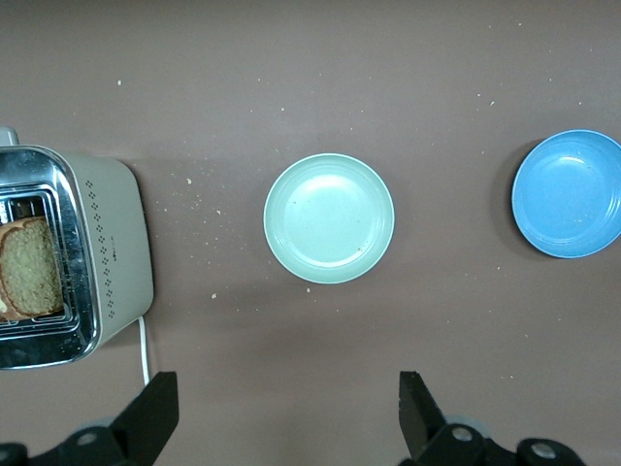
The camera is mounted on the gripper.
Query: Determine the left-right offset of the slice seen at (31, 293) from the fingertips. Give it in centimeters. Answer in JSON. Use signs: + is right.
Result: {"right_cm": -30.1}
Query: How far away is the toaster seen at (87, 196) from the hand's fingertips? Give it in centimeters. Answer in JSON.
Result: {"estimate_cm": 37.9}
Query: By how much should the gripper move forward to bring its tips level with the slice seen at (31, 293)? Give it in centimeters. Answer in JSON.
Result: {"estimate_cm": 24.4}
